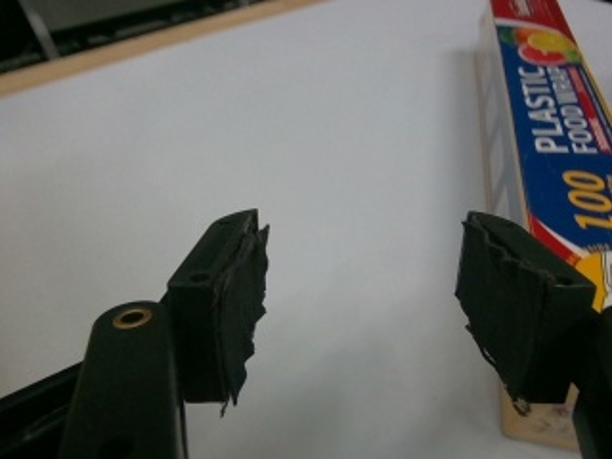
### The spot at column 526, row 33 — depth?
Roughly 27.8cm.

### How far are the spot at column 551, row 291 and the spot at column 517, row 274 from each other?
Roughly 0.9cm.

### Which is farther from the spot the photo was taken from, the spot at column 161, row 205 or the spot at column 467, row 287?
The spot at column 161, row 205.

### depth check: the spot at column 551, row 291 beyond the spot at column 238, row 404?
No.

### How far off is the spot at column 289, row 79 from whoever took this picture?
Roughly 35.8cm.

